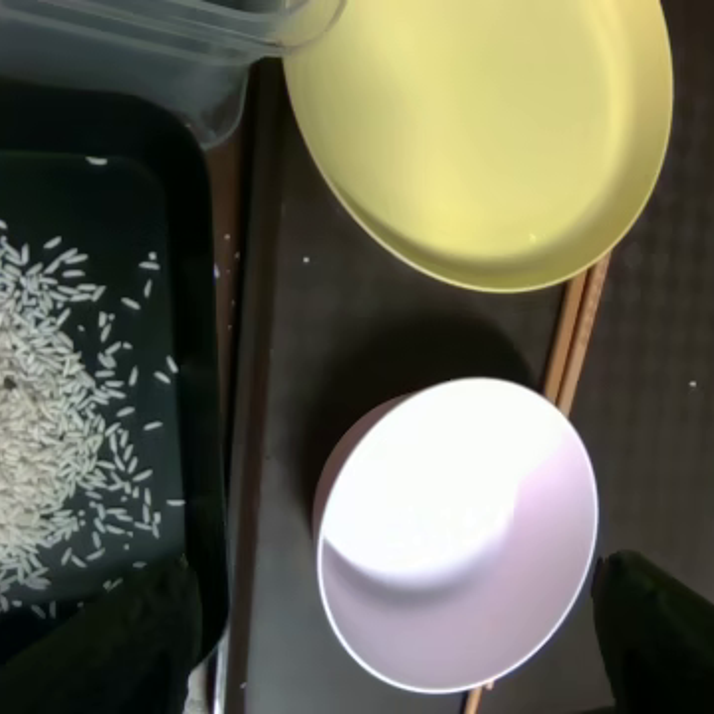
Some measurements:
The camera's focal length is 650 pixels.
Measured from the camera, the white bowl seen at (455, 492) is 28 centimeters away.
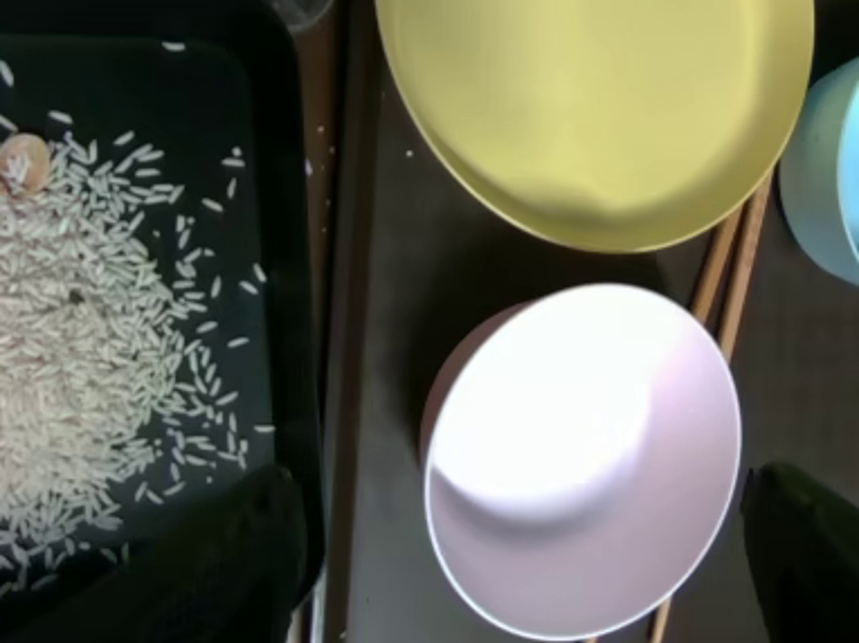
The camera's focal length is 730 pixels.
Measured from the camera, the white bowl seen at (581, 421) is 29 centimeters away.
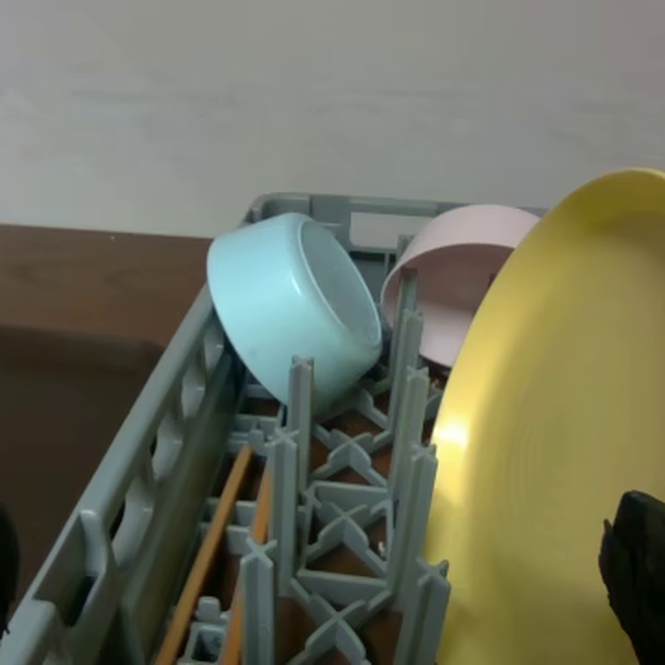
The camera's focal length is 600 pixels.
Measured from the camera, the yellow plate seen at (608, 399) is 20 centimeters away.
